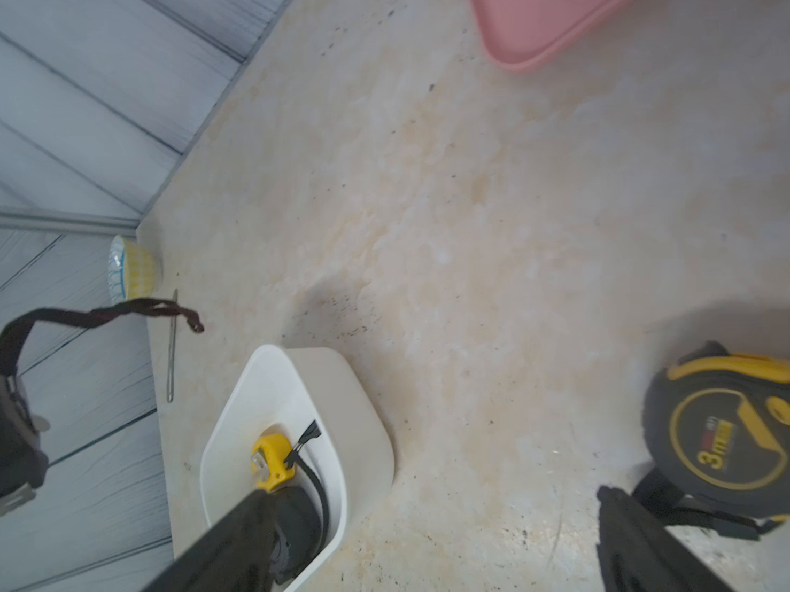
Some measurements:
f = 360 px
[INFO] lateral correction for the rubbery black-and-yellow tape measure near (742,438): right
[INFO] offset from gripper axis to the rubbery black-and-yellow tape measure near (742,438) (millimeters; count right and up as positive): [120, -25]
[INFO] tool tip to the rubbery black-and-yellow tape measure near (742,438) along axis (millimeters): 42
